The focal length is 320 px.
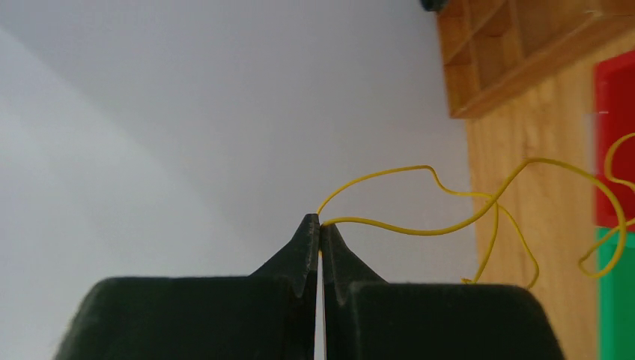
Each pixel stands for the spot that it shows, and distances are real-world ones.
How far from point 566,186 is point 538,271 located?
0.12 m

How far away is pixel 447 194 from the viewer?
0.55 metres

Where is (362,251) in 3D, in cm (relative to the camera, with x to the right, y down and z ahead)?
(6.6, 11.4, 54.0)

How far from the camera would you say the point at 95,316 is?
0.03 metres

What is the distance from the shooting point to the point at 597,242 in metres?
0.24

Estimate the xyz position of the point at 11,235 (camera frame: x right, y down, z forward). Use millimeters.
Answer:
(-487, 81, 500)

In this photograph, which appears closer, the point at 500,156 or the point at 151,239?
the point at 500,156

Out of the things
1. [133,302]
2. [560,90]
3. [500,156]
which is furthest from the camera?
[500,156]

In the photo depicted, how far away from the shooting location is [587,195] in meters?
0.33

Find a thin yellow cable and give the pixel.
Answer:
(430, 233)

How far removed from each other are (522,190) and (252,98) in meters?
0.43

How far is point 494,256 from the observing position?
1.640 feet

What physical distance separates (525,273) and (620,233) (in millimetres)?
242

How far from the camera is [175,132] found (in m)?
0.53

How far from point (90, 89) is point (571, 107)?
0.67m

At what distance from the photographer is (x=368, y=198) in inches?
21.42

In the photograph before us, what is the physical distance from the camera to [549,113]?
37.5 cm

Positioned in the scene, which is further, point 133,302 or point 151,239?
point 151,239
